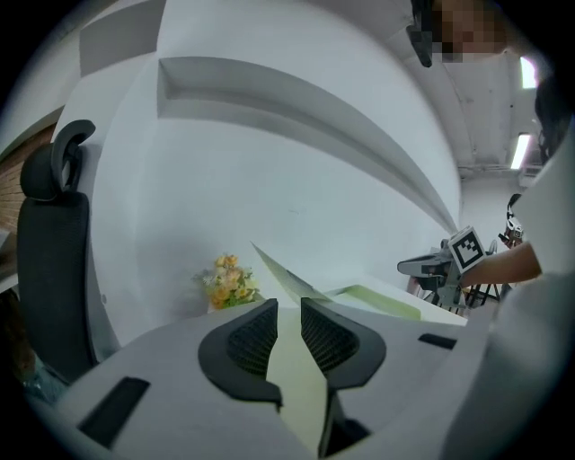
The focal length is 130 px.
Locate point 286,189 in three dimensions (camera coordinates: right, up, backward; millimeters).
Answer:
(-8, 158, -506)

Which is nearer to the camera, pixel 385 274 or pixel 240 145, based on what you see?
pixel 240 145

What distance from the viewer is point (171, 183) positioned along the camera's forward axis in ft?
1.173

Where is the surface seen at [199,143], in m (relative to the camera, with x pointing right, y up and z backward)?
(-0.303, 0.300, -0.372)

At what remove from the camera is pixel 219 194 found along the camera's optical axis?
42.4 centimetres

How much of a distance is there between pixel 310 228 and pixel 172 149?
0.605 meters

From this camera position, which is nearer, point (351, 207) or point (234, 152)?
point (234, 152)

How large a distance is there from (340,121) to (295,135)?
22.6 cm

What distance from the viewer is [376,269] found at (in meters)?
0.807

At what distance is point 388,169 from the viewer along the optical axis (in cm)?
73.2

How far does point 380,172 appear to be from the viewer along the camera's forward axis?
27.64 inches

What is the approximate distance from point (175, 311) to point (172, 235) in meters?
0.305

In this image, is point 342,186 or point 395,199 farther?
point 395,199

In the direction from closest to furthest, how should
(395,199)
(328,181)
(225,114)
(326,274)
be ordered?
(225,114), (328,181), (326,274), (395,199)

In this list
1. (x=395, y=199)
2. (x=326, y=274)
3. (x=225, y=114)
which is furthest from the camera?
(x=395, y=199)

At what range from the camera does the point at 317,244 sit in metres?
0.592

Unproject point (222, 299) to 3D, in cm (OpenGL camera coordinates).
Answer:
(-16.6, -17.6, -30.2)

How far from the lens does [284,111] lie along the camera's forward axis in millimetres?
454

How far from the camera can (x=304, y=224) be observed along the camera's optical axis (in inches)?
21.80

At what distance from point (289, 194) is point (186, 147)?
41.3cm

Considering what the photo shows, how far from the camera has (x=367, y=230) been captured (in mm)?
710

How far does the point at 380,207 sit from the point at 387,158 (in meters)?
0.319

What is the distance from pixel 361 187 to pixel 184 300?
3.145 feet
